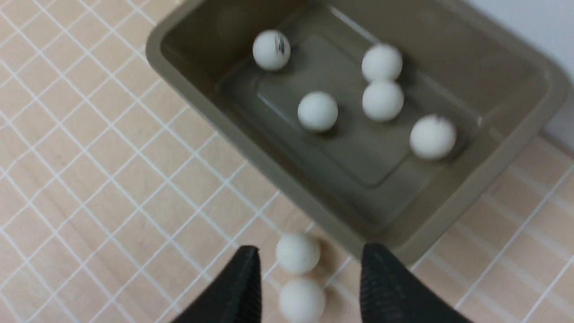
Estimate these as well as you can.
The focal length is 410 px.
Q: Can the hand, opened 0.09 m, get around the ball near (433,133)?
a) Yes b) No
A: a
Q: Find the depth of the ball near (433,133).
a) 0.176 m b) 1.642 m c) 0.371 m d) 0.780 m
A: c
